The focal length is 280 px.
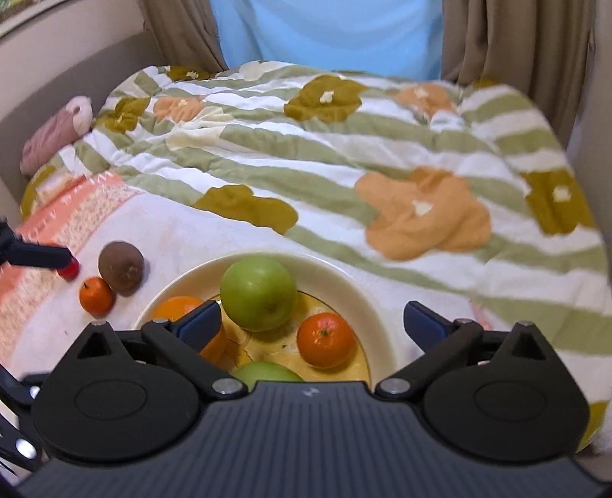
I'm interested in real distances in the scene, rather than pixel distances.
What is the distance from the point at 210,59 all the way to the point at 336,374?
159.6 centimetres

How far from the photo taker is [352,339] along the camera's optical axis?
0.177 metres

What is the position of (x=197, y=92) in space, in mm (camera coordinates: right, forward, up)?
(-469, 1033, 603)

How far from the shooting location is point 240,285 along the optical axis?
18.4 cm

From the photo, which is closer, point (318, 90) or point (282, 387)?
point (282, 387)

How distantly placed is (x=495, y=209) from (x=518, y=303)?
0.655 ft

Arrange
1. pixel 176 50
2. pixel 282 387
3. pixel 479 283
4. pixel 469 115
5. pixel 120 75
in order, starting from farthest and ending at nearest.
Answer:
pixel 176 50 → pixel 120 75 → pixel 469 115 → pixel 479 283 → pixel 282 387

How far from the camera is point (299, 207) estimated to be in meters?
0.554

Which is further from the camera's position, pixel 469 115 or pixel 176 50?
pixel 176 50

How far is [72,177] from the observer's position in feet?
2.356

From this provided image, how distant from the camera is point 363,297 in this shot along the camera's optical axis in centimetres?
18.6

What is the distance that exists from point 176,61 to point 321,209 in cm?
146.2

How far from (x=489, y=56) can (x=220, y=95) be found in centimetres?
96.2

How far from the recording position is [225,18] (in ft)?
3.815

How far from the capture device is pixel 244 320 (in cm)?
18.4

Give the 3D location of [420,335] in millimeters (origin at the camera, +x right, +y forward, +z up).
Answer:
(48, 111, -43)

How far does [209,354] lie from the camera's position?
0.162 metres

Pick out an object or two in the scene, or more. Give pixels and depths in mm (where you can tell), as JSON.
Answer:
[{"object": "small red fruit", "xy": [69, 271], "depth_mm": 258}, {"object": "small tangerine", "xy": [325, 339], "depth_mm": 168}, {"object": "pink plush", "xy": [57, 134]}, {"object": "striped floral quilt", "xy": [382, 161], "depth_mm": 610}, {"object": "cream bowl", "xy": [335, 271], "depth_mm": 201}, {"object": "brown kiwi", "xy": [122, 267], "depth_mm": 231}]
